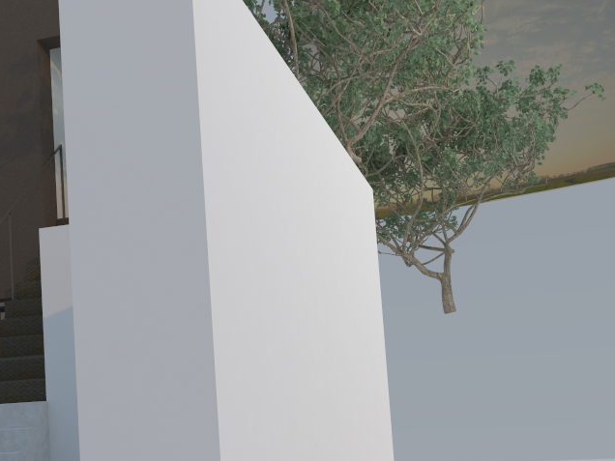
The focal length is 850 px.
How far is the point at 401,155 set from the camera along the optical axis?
14.8 meters

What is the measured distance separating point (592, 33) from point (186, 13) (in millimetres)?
18186

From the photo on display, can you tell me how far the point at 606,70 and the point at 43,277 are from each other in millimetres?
15174

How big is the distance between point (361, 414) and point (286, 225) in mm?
1897

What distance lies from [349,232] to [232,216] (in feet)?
8.54

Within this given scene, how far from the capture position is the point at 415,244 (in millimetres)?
16683

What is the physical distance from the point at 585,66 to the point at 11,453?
16.3 metres

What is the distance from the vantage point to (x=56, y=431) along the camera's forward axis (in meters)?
7.02

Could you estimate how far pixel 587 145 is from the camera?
19216mm

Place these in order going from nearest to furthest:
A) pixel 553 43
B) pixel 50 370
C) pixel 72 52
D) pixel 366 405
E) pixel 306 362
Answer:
1. pixel 72 52
2. pixel 306 362
3. pixel 366 405
4. pixel 50 370
5. pixel 553 43

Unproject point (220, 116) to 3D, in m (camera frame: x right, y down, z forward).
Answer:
(-0.30, -0.40, 3.03)

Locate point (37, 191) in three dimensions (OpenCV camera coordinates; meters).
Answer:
(-3.15, -0.46, 9.84)

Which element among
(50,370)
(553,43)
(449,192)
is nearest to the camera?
(50,370)

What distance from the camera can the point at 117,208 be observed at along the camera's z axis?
2.80m

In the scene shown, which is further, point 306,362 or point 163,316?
point 306,362

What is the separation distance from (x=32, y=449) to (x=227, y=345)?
464cm

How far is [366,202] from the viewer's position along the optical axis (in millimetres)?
6541

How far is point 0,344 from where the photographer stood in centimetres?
804

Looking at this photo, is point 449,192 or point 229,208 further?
point 449,192

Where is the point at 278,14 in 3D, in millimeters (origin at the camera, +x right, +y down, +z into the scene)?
(-311, -2238, 9219)

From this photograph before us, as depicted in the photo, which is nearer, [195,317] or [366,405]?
[195,317]

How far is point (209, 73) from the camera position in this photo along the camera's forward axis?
116 inches

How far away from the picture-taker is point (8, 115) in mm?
10093
